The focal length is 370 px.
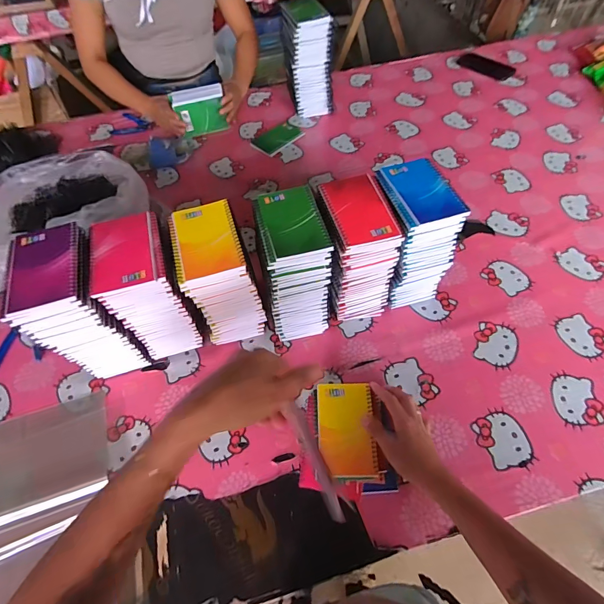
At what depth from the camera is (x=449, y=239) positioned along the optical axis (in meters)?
0.567

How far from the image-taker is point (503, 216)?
81.7 cm

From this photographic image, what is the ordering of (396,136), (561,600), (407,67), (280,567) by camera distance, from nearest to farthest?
1. (561,600)
2. (280,567)
3. (396,136)
4. (407,67)

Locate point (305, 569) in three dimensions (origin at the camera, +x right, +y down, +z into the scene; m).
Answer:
(0.004, 0.359, 0.497)

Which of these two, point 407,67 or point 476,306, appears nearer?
point 476,306

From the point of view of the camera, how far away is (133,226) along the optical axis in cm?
52.6

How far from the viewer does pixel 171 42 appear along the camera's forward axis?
1125 mm

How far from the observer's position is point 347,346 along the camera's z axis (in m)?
0.656

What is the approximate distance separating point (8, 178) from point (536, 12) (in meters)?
2.128

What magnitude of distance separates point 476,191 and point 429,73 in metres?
0.545

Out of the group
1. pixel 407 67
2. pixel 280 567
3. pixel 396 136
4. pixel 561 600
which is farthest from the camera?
pixel 407 67

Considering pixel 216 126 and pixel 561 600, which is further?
pixel 216 126

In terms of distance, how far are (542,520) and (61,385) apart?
151.8cm

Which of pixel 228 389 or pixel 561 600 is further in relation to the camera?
pixel 561 600

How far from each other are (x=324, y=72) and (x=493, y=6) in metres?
1.300

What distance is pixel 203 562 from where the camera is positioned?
19.57 inches

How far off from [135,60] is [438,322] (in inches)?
46.16

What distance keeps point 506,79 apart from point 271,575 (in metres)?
1.385

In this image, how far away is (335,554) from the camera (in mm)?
504

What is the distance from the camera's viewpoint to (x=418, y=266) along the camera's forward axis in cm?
59.5

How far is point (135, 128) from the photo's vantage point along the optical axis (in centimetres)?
106.2

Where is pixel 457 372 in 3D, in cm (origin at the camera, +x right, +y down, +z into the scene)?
(26.4, 12.0, 62.8)

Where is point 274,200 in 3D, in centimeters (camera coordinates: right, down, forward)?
(-4.2, -15.4, 56.0)
